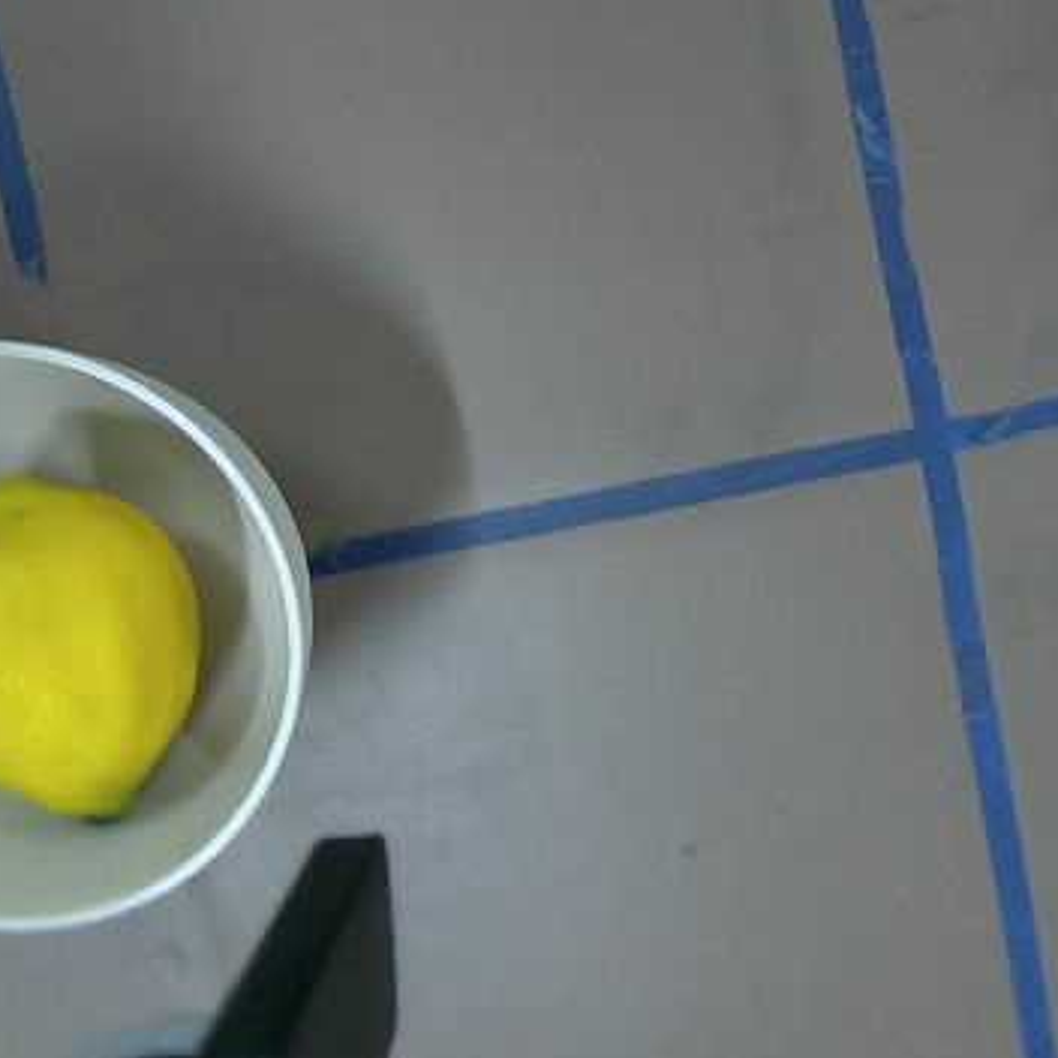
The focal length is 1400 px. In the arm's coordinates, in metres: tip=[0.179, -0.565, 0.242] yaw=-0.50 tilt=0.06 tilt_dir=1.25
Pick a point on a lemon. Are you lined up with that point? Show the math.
Lemon: pixel (61, 644)
Where the gripper would land: (757, 511)
Gap right in the picture ≈ -0.180 m
Gap up in the picture ≈ -0.022 m
Picture right, in the arm's axes = (cos(yaw), sin(yaw)) = (cos(-0.50), sin(-0.50)) = (0.878, -0.479)
Picture up, in the arm's axes = (-sin(yaw), cos(yaw)) = (0.479, 0.878)
Move = gap right × picture right + gap up × picture up = -0.180 × (0.878, -0.479) + (-0.022) × (0.479, 0.878) = (-0.169, 0.067) m
Target = tip + move = (0.179, -0.565) + (-0.169, 0.067) = (0.010, -0.498) m
Distance to move = √((-0.169)² + 0.067²) = 0.182 m
Lined up (within 0.02 m)? 0.182 ≥ 0.02, so no
